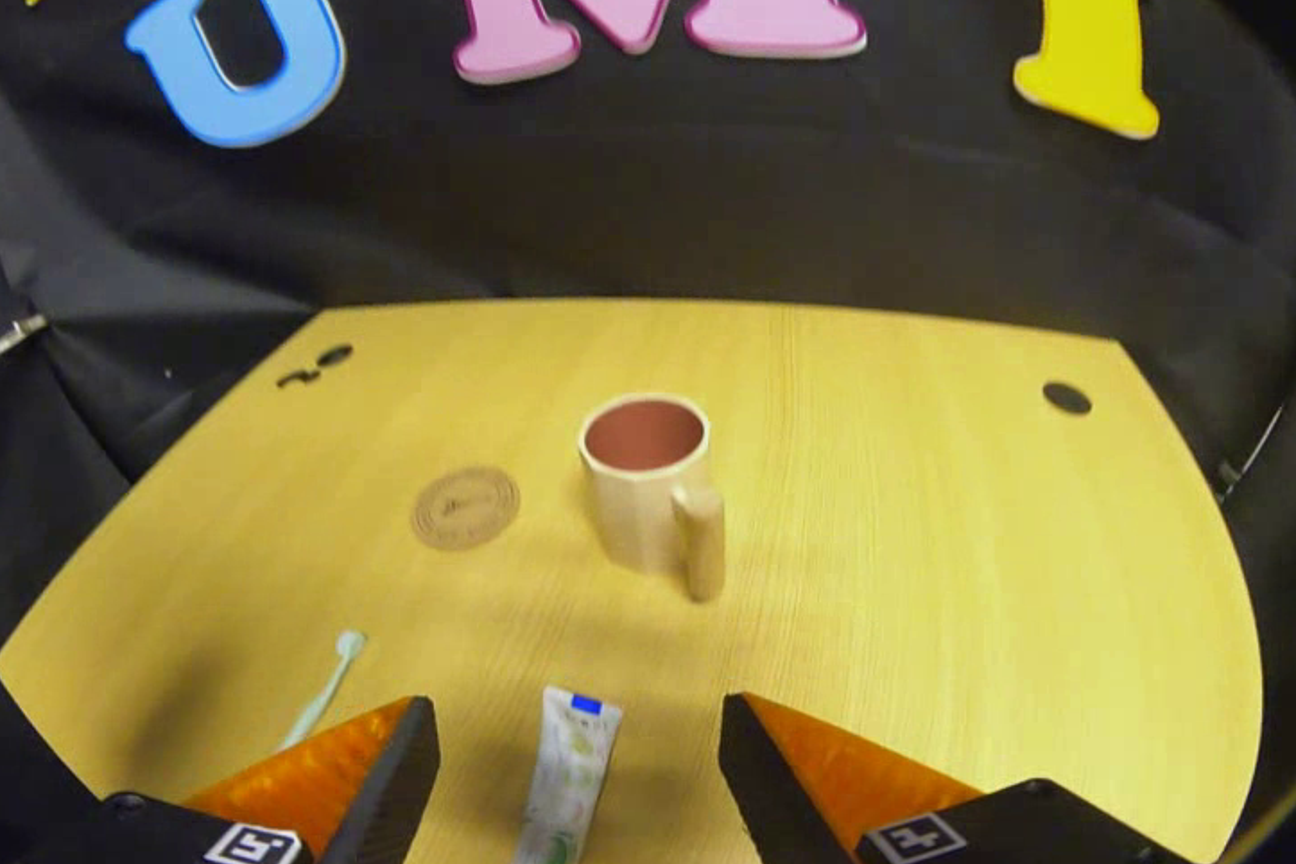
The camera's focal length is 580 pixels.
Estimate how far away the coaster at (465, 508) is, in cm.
47.9
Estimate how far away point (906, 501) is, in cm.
36.5
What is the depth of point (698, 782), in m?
0.25
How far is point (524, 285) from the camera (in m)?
0.69
